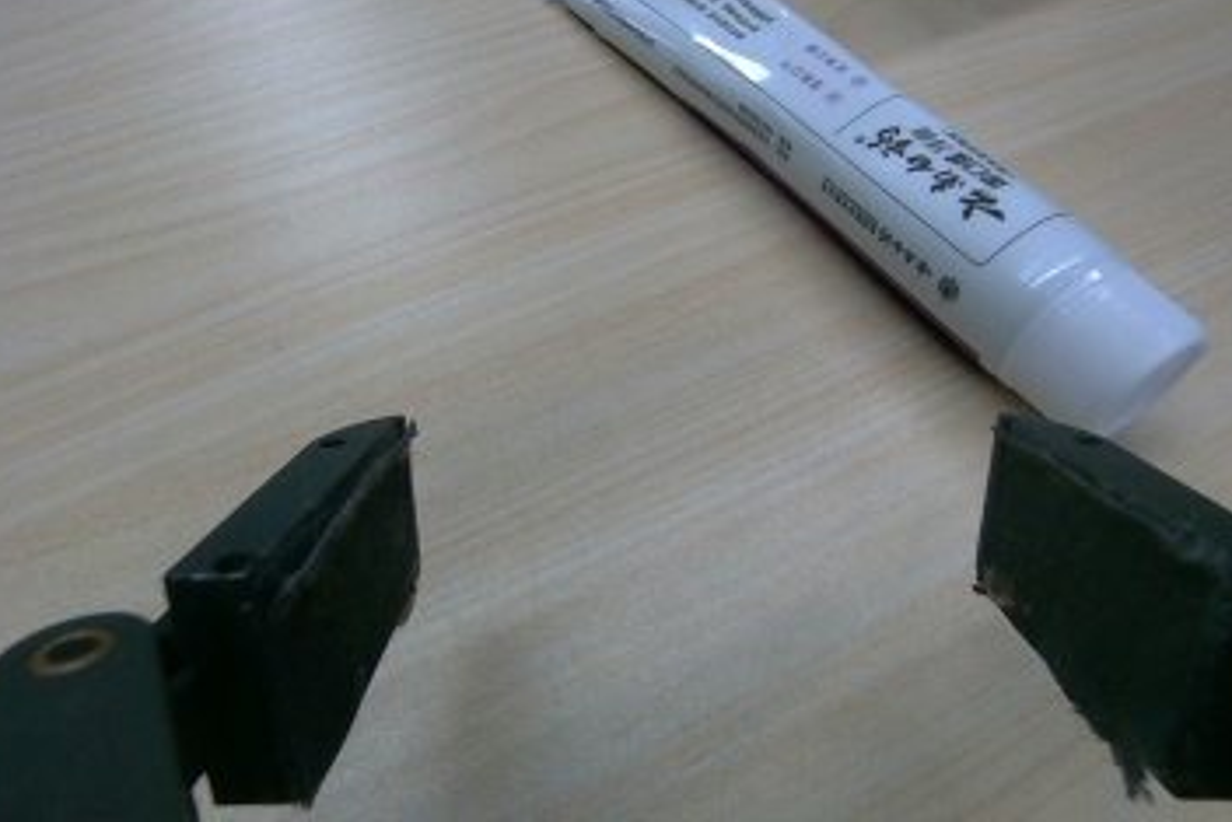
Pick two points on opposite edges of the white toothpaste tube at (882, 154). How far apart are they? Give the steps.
Physical span ≈ 2.9 cm
Opposite edges: (826, 221), (921, 109)
Span in the image = √((921 − 826)² + (221 − 109)²) = 147 px
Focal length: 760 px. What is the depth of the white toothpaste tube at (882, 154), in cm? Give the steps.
Distance from the camera = focal length × physical span ÷ span in the image = 760 × 2.9 ÷ 147 = 15.0 cm
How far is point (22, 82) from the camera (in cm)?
20.5
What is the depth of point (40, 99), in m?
0.201
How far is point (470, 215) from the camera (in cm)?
17.7
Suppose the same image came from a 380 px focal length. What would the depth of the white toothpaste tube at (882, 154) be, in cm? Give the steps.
Distance from the camera = focal length × physical span ÷ span in the image = 380 × 2.9 ÷ 147 = 7.5 cm
